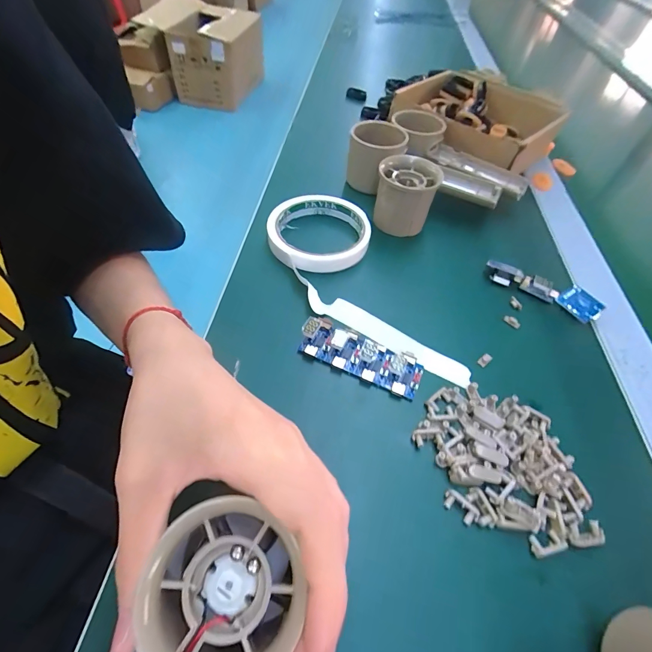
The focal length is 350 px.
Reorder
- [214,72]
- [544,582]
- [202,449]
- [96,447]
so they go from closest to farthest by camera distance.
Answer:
1. [202,449]
2. [544,582]
3. [96,447]
4. [214,72]

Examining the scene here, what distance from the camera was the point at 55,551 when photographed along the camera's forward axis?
0.256 m

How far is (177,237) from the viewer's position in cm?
32.9

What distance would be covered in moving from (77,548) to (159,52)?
2.118m

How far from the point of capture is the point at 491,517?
0.187 m

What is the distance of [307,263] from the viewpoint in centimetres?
28.7

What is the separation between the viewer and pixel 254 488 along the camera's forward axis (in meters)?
0.131

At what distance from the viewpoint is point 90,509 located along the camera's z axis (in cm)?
26.1

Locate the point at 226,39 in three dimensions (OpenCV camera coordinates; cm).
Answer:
(-42.9, -123.0, 148.4)

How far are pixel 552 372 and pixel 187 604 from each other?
12.82 inches

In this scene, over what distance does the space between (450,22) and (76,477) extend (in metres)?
1.048

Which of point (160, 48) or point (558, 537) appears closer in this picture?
point (558, 537)

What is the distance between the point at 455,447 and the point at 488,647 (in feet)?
0.296

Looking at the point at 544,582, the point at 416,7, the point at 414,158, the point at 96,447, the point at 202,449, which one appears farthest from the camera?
the point at 416,7

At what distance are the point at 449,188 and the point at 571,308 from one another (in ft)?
0.511

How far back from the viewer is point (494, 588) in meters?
0.176

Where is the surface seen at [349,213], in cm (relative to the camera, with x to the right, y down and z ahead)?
(2.3, -10.8, 33.1)

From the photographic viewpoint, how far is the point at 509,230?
1.126 feet

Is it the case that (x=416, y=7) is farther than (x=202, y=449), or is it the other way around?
(x=416, y=7)

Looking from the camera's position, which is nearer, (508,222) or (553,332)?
(553,332)

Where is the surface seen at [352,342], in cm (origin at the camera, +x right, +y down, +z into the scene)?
(1.9, 1.2, 25.0)

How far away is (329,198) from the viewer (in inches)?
13.28

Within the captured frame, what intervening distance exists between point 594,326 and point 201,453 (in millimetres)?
302
